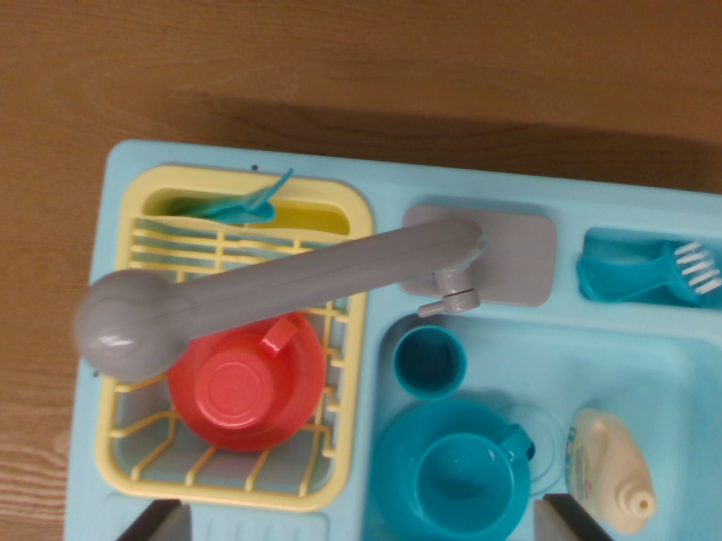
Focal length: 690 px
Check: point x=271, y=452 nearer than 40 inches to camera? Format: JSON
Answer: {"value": true}
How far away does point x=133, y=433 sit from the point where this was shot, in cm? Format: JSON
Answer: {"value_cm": 40.1}
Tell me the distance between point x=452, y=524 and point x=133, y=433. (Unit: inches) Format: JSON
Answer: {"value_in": 7.6}
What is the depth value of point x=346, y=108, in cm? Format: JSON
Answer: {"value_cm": 48.4}
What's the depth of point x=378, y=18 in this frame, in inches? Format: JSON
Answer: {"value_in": 19.1}
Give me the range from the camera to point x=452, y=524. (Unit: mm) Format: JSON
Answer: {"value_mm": 405}
